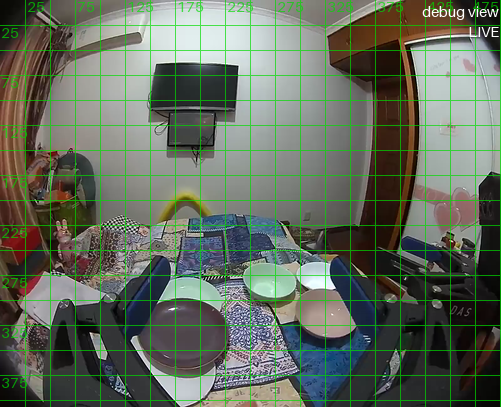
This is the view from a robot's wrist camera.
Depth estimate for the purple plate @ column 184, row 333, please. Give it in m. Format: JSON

{"result_m": 0.32}

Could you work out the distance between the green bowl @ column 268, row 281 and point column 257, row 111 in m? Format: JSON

{"result_m": 1.51}

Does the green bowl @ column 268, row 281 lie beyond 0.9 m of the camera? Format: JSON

{"result": false}

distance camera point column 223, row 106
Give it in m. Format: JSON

{"result_m": 1.45}

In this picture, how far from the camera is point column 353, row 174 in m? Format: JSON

{"result_m": 2.13}

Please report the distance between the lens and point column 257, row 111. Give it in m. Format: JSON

{"result_m": 1.61}

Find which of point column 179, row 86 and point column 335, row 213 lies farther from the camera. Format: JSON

{"result": "point column 335, row 213"}

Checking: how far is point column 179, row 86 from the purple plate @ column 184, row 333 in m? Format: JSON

{"result_m": 1.63}

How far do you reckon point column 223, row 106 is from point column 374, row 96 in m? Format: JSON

{"result_m": 1.90}

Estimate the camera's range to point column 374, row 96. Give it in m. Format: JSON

{"result_m": 1.79}

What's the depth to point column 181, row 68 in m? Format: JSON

{"result_m": 1.25}

